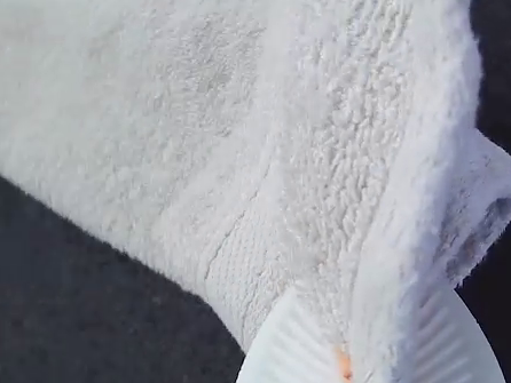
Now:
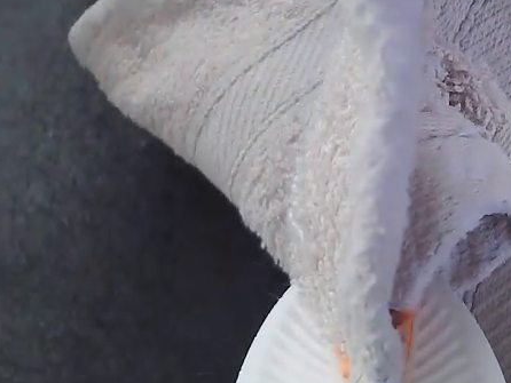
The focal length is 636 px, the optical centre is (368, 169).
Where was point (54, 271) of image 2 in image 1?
out of view
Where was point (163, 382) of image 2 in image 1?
out of view
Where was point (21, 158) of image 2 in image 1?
out of view
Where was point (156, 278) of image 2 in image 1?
out of view
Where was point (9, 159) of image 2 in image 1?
out of view
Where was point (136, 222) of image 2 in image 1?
out of view
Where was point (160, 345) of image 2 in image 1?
out of view
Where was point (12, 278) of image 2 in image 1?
out of view
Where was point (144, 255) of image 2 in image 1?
out of view
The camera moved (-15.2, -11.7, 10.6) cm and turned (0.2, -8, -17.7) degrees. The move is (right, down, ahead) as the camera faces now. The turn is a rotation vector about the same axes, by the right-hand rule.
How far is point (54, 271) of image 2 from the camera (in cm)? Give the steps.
In image 1: out of view, so can't triangulate
Depth: about 22.9 cm
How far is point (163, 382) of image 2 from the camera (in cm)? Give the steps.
In image 1: out of view, so can't triangulate
Depth: about 19.5 cm
